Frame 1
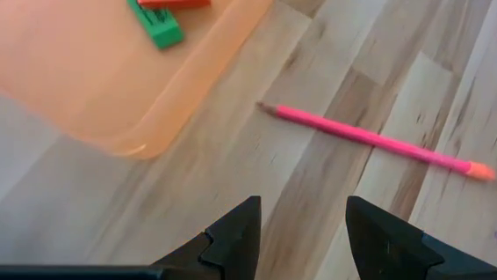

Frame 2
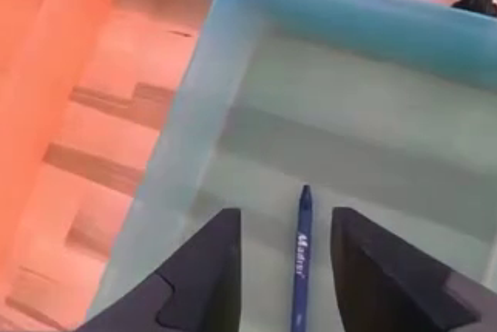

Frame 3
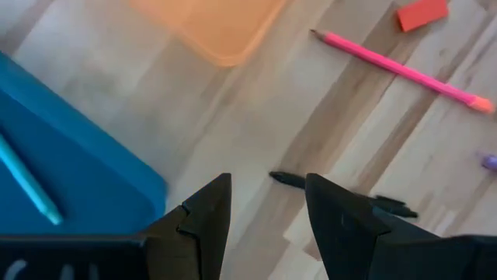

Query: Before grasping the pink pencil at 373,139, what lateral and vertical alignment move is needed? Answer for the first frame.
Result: right by 5.4cm and up by 0.0cm
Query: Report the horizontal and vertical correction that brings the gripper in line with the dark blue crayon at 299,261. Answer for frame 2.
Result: right by 1.9cm and down by 10.5cm
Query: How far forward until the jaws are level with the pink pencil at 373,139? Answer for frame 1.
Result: 10.1cm
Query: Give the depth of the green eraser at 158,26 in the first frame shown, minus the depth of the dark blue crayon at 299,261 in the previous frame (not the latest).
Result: -9.1cm
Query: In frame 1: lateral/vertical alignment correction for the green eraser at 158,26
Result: left by 9.4cm and up by 7.6cm
